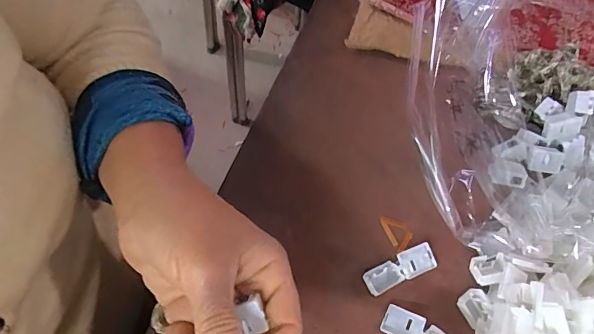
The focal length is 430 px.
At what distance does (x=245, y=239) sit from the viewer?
246 mm

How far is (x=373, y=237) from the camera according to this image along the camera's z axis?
1.091 feet

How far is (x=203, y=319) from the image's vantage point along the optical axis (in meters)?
0.22

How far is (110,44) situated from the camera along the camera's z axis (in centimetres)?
33.3

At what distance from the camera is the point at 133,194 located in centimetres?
25.1

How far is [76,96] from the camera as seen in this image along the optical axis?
31.2 cm

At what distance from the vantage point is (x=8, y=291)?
25.3 cm

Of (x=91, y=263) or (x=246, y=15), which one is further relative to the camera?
(x=246, y=15)

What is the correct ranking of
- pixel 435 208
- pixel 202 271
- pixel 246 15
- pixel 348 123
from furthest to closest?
pixel 246 15
pixel 348 123
pixel 435 208
pixel 202 271

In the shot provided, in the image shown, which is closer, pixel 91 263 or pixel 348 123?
pixel 91 263

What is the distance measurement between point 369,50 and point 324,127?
9.6 centimetres

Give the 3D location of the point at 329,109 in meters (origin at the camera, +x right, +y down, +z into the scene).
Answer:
(0.030, -0.051, 0.383)

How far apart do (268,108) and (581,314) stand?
273mm

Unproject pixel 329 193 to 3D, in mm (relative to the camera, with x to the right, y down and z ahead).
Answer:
(27, 21, 354)

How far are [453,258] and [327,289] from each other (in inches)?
3.87

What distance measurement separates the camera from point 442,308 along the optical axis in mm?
310

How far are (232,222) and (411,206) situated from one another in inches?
6.27

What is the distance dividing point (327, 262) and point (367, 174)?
0.08 meters

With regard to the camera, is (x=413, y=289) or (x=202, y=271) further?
(x=413, y=289)

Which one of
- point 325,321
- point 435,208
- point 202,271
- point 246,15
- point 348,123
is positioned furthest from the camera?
point 246,15

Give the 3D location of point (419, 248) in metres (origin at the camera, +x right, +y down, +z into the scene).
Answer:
(0.093, 0.061, 0.322)

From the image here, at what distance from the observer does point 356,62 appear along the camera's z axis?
408 mm

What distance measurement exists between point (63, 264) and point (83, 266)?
0.02m
